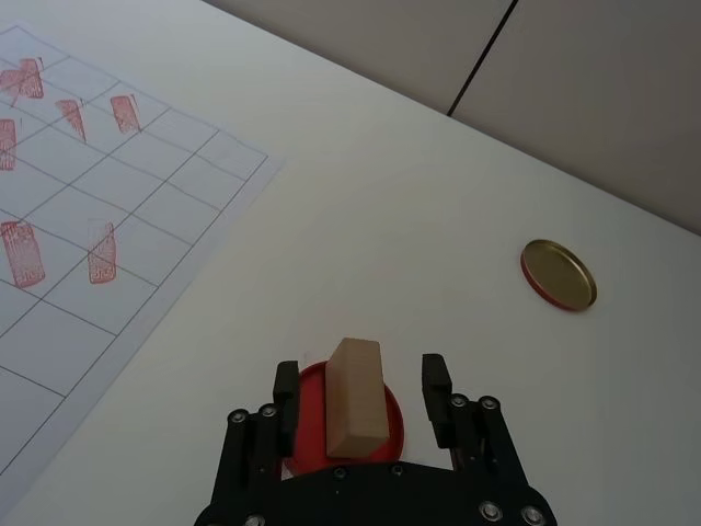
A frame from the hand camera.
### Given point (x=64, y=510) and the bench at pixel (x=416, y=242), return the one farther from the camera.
The bench at pixel (x=416, y=242).

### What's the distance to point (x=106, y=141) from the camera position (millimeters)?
About 270 millimeters.

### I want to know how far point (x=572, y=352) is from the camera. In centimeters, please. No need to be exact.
About 31 centimeters.

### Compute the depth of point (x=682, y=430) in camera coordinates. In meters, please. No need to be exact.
About 0.31 meters.

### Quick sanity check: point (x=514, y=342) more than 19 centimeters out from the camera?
Yep.

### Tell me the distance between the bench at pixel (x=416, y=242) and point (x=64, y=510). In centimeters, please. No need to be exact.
About 24 centimeters.

